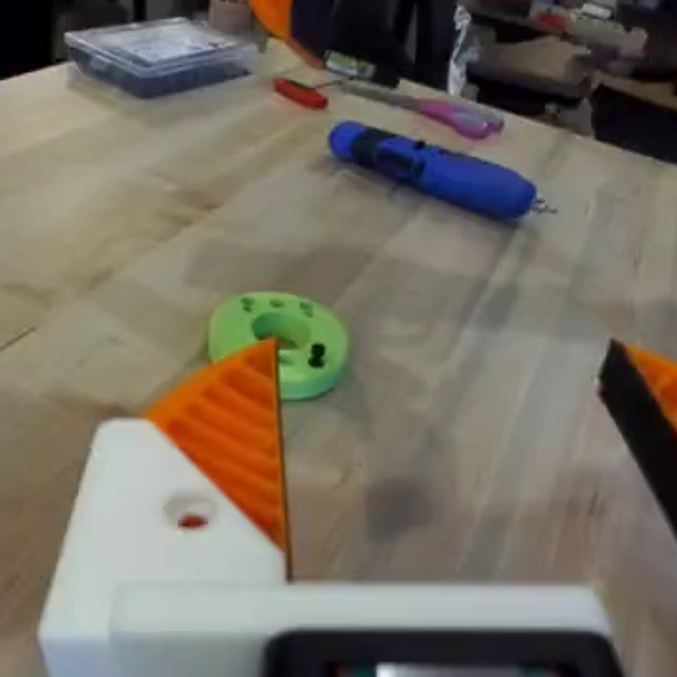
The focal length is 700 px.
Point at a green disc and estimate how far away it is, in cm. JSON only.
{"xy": [261, 314], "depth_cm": 44.5}
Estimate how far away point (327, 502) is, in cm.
35.9
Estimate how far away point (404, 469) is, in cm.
38.6
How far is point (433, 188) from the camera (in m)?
0.665
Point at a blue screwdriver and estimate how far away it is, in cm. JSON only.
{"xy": [444, 173], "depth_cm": 65.0}
